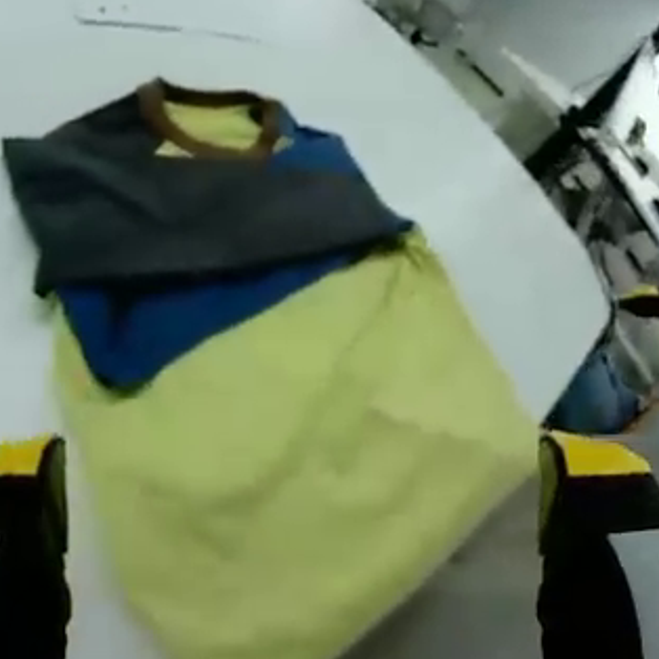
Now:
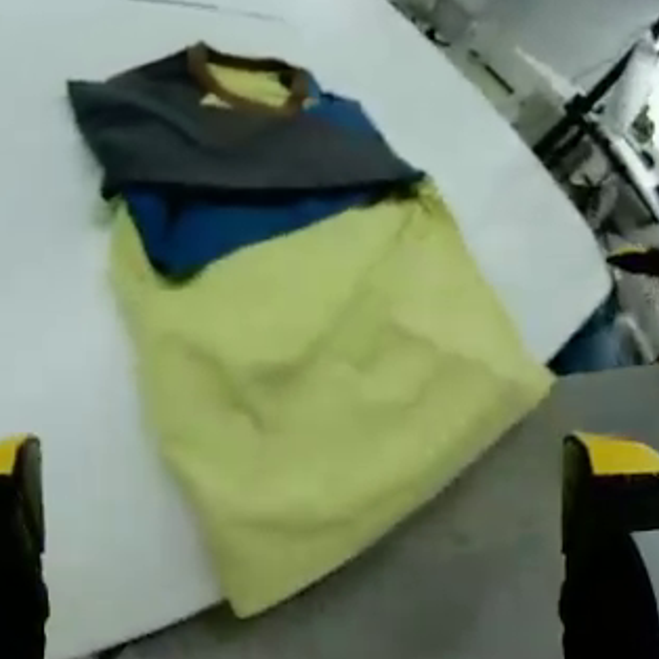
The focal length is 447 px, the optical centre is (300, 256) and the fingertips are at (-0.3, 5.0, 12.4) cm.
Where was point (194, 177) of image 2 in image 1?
[141, 263]
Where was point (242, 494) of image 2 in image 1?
[207, 627]
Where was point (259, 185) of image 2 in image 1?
[220, 263]
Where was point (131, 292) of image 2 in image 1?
[75, 410]
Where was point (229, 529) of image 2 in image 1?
out of view
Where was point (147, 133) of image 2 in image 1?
[87, 210]
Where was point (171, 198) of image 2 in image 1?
[115, 292]
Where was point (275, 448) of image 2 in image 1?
[243, 574]
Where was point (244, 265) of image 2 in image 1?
[204, 363]
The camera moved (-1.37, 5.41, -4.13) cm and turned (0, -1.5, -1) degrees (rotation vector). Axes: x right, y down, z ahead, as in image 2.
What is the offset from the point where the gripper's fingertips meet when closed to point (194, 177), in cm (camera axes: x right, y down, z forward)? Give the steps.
Same point in image 1: (141, 263)
Lens distortion: small
Without the rotation = (141, 263) rotated by (0, 1.5, 1) degrees = (154, 260)
Shift in y = 260 − 177 = 83 px
Pixels from centre = 260 − 256 = 4 px
Depth = (focal length × move down − pixels from centre × move ahead) ÷ shift = (447 × 5.41 − 4 × (-4.13)) ÷ 83 = (2418.27 − (-16.52)) ÷ 83 = 2434.79 ÷ 83 = 29.3 cm
Right of the camera ≈ -7.2 cm
Down from the camera ≈ -5.3 cm
From the fingertips = (right, down, depth) − fingertips = (-7.2, -5.3, 29.3) − (-0.3, 5.0, 12.4) = (-6.9, -10.3, 16.9) cm
Would the fingertips close on that exact spot? no
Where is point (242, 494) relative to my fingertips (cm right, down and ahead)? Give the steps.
Same point in image 1: (207, 627)
Lens distortion: too large to triangulate
Estimated depth ≈ 19.1 cm
Right of the camera ≈ -2.8 cm
Down from the camera ≈ 11.4 cm
From the fingertips = (right, down, depth) − fingertips = (-2.8, 11.4, 19.1) − (-0.3, 5.0, 12.4) = (-2.5, 6.4, 6.7) cm
Would the fingertips close on that exact spot? no
